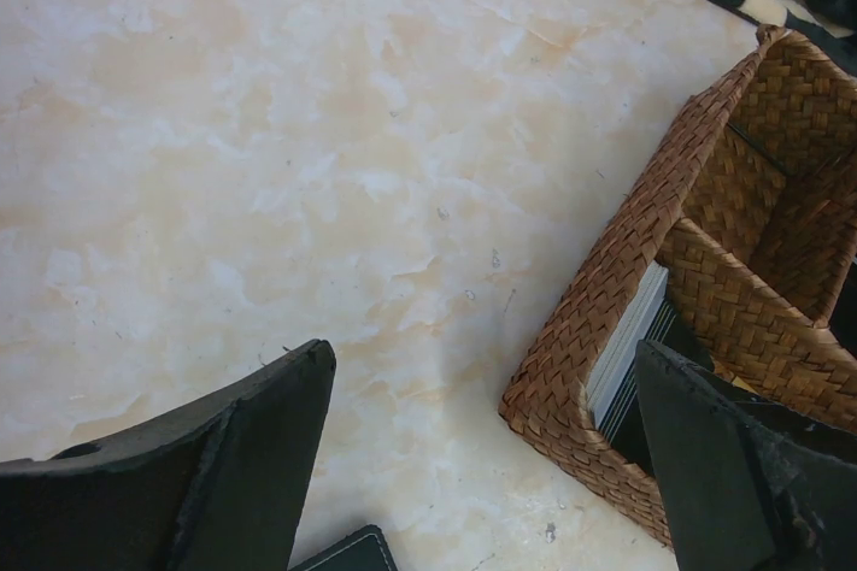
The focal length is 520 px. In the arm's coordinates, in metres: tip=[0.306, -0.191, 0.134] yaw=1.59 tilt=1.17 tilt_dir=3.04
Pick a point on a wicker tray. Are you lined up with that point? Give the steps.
Wicker tray: at (791, 181)
Spot straight below the gripper: (413, 389)
Gap right in the picture ≈ 0.253 m
Gap up in the picture ≈ 0.148 m
Picture right, in the arm's axes = (cos(yaw), sin(yaw)) = (cos(1.59), sin(1.59)) = (-0.019, 1.000)
Picture up, in the arm's axes = (-sin(yaw), cos(yaw)) = (-1.000, -0.019)
Move = gap right × picture right + gap up × picture up = 0.253 × (-0.019, 1.000) + 0.148 × (-1.000, -0.019) = (-0.153, 0.250) m
New position = tip + move = (0.306, -0.191) + (-0.153, 0.250) = (0.153, 0.059) m
Length of the move = √((-0.153)² + 0.250²) = 0.293 m
Lined up (within 0.02 m)? 0.293 ≥ 0.02, so no
